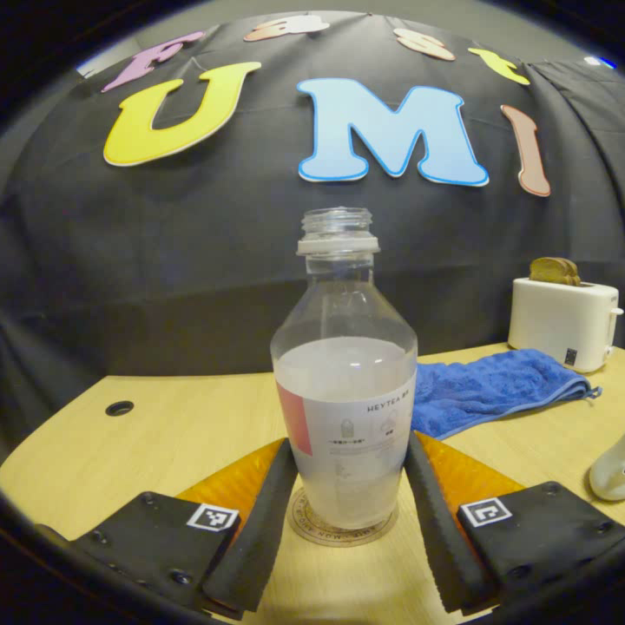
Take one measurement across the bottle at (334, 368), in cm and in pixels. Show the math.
Real span ≈ 5.5 cm
Edges: (273, 368), (416, 368)
Span in pixels = 416 - 273 = 143 px
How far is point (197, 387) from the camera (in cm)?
42.4
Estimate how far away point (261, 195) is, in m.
0.406
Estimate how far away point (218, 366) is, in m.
0.470
